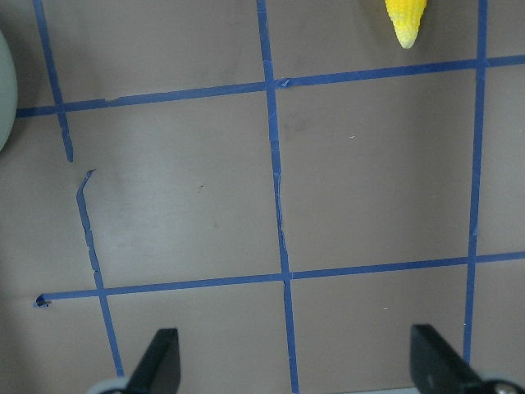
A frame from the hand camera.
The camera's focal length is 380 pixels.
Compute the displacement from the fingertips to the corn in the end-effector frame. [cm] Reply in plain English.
The corn is 13.2 cm right, 21.1 cm up and 25.3 cm forward.
